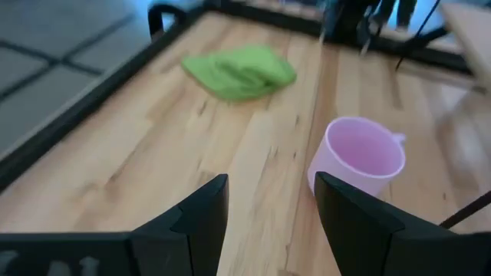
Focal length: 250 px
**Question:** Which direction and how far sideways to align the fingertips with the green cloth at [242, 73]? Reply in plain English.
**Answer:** Estimate: 2.0 centimetres left.

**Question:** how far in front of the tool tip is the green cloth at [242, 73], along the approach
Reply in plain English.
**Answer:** Estimated 32.7 centimetres.

